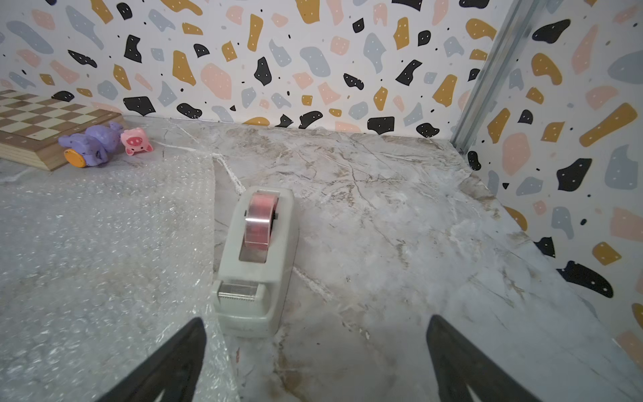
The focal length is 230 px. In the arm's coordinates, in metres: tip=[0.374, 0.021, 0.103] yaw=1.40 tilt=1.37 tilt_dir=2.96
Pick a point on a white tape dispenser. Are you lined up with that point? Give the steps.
White tape dispenser: pixel (258, 258)
Where the gripper would land if it went straight down: (308, 393)
Offset right in the image ≈ -0.046 m
Offset up in the image ≈ 0.073 m
Image right, in the arm's axes = (cos(yaw), sin(yaw)) = (cos(1.40), sin(1.40)) = (0.170, 0.985)
Image up, in the arm's axes = (-sin(yaw), cos(yaw)) = (-0.985, 0.170)
Move = offset right × image right + offset up × image up = -0.046 × (0.170, 0.985) + 0.073 × (-0.985, 0.170) = (-0.080, -0.033) m
New position = tip + move = (0.374, 0.021) + (-0.080, -0.033) = (0.294, -0.012) m
Length of the move = √((-0.080)² + (-0.033)²) = 0.087 m
Lined up (within 0.02 m)? 0.087 ≥ 0.02, so no
